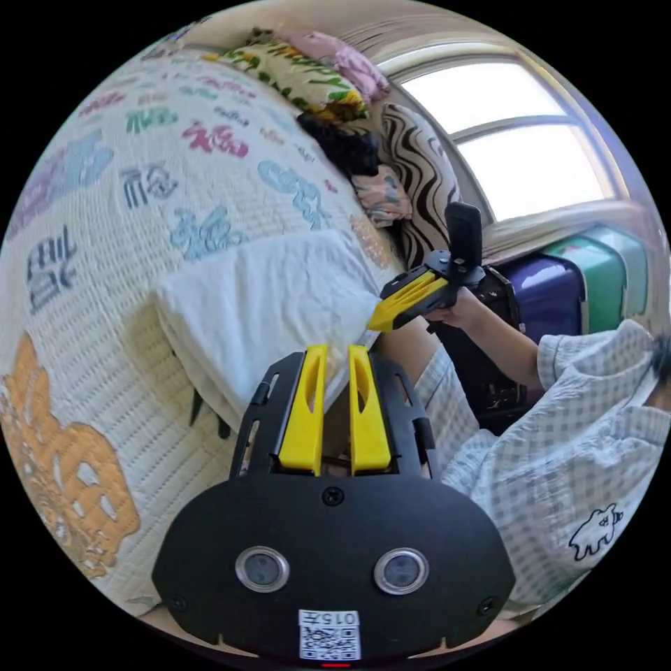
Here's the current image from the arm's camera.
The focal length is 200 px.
(1) Which of these two is further from the camera: the spot at pixel x=471, y=201, the spot at pixel x=243, y=367?
Solution: the spot at pixel x=471, y=201
(2) Which one's nearer, the spot at pixel x=455, y=333 or the spot at pixel x=271, y=193?
Solution: the spot at pixel x=271, y=193
(3) What distance is there between the spot at pixel x=249, y=181 and the spot at pixel x=324, y=265?
Solution: approx. 17.3 centimeters
(4) From where this photo was taken, how far away is the spot at pixel x=324, y=265?
Solution: approx. 23.1 centimeters
(5) How far is the spot at pixel x=289, y=216 from where the picture was taken?
Solution: approx. 25.2 centimeters
(6) Let me know the depth of the spot at pixel x=249, y=181.
Solution: approx. 20.3 centimeters
